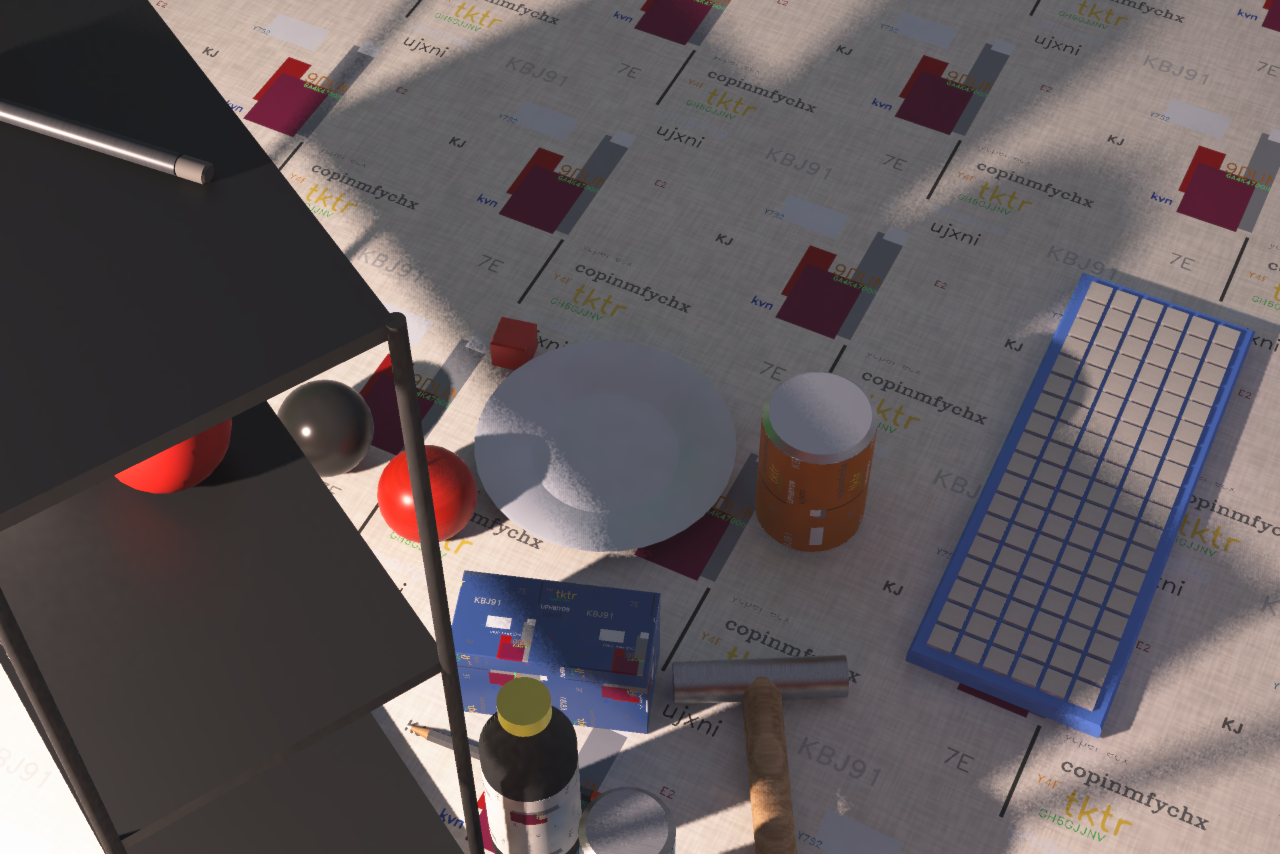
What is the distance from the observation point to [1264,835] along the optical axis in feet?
4.057

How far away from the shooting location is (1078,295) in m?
1.477

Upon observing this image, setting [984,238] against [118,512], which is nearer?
[118,512]

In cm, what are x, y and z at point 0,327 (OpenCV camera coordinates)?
(-25.0, -3.9, 79.1)

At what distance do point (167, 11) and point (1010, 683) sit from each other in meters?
0.900

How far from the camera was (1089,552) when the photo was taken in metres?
1.343

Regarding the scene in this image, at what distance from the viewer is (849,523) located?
1.343 metres

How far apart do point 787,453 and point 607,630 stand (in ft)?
0.528

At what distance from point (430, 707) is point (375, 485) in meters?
0.180

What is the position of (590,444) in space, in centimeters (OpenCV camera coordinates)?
(-3.4, 1.2, 141.0)

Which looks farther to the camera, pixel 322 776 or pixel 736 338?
pixel 736 338

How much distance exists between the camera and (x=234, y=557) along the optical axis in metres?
1.037

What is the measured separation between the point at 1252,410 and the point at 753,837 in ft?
1.603

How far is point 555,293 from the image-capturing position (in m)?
1.498

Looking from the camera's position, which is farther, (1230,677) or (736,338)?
(736,338)

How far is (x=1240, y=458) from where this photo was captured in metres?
1.406

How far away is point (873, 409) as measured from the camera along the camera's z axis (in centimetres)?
129.7
